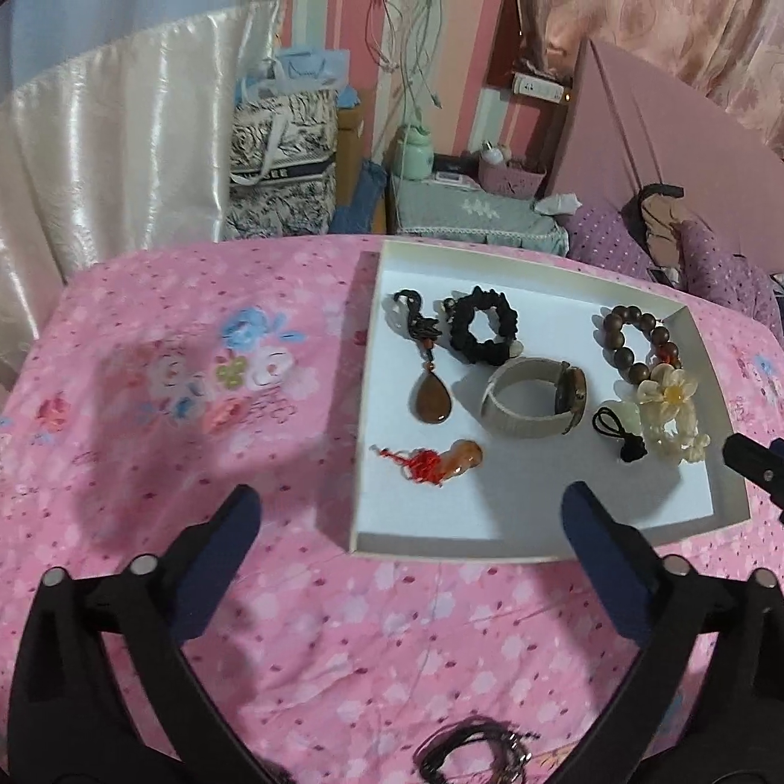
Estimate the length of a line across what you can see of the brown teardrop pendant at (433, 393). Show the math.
Real size ≈ 3.6 cm
Endpoints: (433, 372), (433, 423)
Size in pixels = 423 - 372 = 51 px
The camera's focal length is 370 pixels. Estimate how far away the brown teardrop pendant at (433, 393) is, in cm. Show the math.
Depth = focal length * real size / size in pixels = 370 * 3.6 / 51 = 26.1 cm
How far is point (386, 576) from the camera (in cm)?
20.0
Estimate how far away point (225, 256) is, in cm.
30.9
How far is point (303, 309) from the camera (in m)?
0.280
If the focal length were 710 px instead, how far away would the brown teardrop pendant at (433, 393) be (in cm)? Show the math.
Depth = focal length * real size / size in pixels = 710 * 3.6 / 51 = 50.1 cm
